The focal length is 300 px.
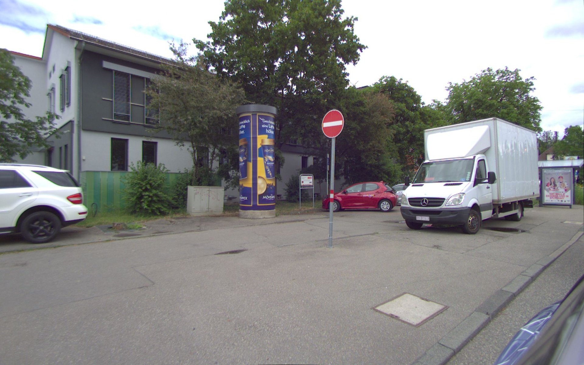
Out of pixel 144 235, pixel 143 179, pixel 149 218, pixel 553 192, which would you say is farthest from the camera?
pixel 553 192

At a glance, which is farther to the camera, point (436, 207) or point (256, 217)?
point (256, 217)

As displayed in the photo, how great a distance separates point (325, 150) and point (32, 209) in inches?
661

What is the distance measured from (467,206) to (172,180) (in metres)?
12.1

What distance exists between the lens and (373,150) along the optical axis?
836 inches

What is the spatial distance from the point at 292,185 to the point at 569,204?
17.1m

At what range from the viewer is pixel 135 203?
1172cm

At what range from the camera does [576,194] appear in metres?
16.9

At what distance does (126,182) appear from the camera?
11.5m

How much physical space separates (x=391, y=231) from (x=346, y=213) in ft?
18.4

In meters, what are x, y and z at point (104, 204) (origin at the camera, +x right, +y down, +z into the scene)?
(-7.41, 0.99, 12.18)

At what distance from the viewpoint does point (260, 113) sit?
11.4 metres

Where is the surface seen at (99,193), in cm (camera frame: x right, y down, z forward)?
(-771, 56, 1232)

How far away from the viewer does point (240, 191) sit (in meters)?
11.7

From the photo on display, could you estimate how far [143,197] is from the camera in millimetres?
11412

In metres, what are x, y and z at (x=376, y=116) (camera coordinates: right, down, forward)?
(5.17, -3.53, 17.70)

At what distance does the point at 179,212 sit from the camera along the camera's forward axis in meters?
12.7

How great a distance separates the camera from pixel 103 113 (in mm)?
14745

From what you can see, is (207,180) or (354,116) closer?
(207,180)

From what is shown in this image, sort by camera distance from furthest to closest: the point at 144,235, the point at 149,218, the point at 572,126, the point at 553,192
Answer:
the point at 572,126
the point at 553,192
the point at 149,218
the point at 144,235

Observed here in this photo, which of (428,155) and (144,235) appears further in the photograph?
(428,155)

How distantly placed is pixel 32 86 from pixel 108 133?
258 inches

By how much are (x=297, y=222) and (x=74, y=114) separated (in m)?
11.6
